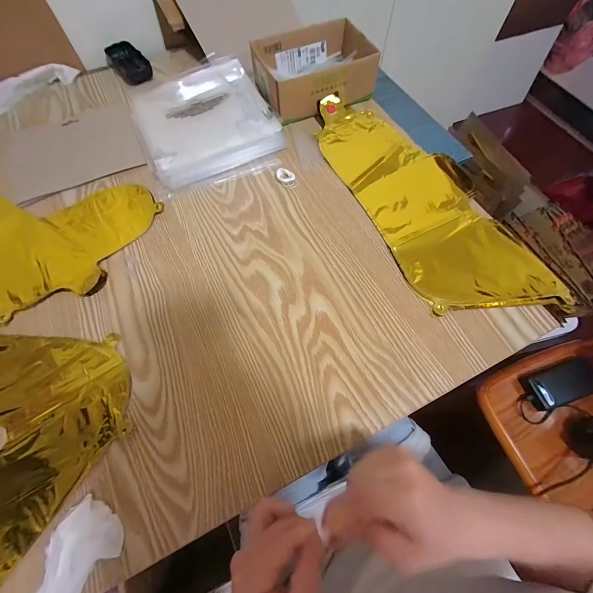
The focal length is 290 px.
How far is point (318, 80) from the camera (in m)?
0.470
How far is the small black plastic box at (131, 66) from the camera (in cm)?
56.4
